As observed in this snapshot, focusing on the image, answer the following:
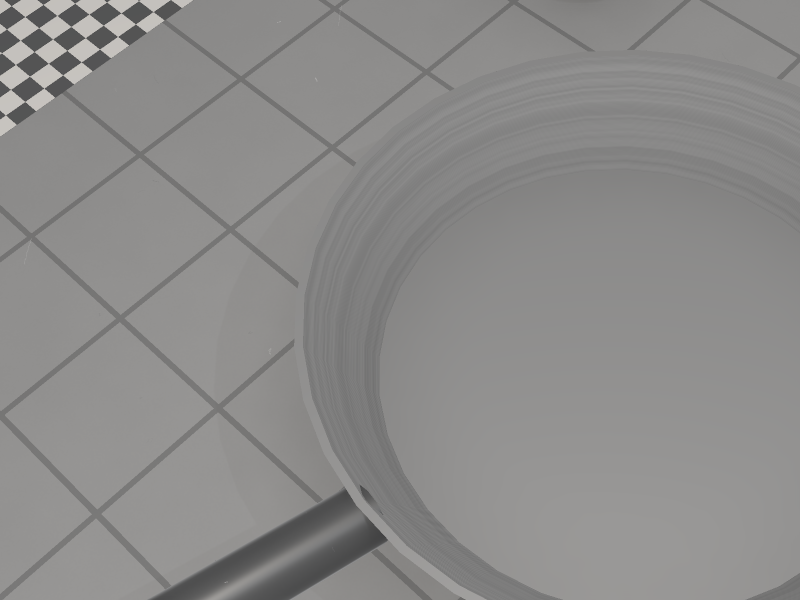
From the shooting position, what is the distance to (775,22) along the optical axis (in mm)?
566

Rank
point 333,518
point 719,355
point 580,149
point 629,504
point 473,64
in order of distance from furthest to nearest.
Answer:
point 473,64, point 580,149, point 719,355, point 629,504, point 333,518

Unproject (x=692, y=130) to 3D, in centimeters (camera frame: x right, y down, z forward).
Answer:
(11.6, -6.7, 50.7)

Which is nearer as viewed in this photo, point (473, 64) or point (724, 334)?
point (724, 334)

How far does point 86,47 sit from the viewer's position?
1458 mm

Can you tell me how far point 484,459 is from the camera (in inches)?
17.80

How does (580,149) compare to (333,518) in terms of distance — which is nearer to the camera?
(333,518)

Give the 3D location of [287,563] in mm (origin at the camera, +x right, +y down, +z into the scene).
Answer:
(-34, 80, 387)

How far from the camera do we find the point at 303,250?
509 mm

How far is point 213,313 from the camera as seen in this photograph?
0.495 meters

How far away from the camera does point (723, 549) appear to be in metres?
0.431

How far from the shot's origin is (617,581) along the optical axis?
426 mm

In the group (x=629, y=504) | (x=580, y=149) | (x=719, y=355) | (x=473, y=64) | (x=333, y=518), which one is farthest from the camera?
(x=473, y=64)

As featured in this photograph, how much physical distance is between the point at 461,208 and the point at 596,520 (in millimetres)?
139

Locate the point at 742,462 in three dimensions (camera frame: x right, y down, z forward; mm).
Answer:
(120, 57, 448)

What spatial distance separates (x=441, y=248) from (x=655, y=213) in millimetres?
86

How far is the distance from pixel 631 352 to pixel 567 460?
2.01 inches

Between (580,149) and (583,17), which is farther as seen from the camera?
(583,17)

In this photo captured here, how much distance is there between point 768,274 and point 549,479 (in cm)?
12.2

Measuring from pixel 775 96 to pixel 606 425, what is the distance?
145mm

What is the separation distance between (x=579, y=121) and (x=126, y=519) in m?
0.232

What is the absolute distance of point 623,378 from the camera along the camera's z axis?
0.468 metres

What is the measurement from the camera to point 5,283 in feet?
1.660
